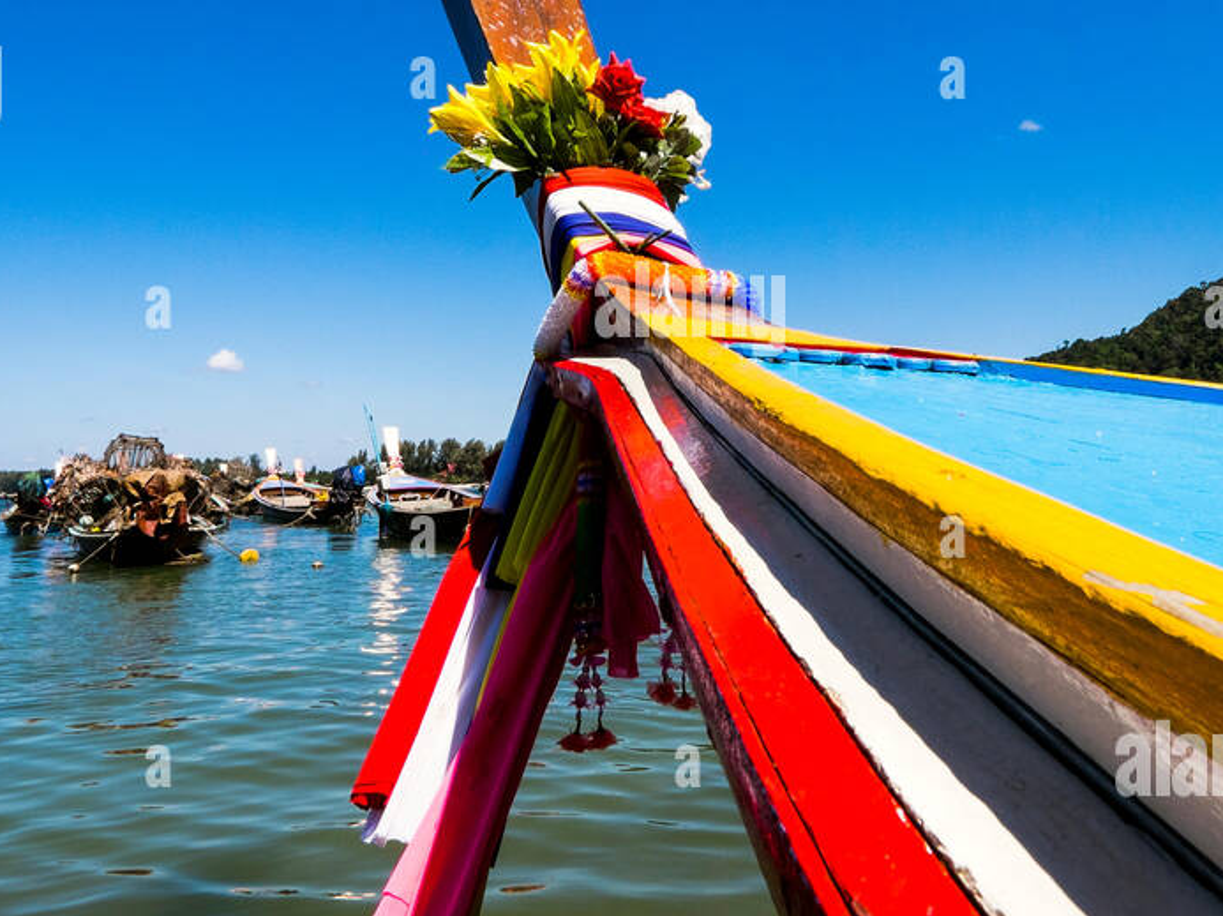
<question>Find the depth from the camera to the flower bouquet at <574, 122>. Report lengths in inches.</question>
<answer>about 52.1 in</answer>
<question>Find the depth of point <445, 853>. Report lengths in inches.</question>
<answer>about 43.4 in</answer>
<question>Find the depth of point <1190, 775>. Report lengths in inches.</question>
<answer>about 16.7 in</answer>
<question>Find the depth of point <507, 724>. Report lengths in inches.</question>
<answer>about 44.8 in</answer>
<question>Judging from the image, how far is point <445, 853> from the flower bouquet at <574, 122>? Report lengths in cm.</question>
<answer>about 78.1 cm</answer>
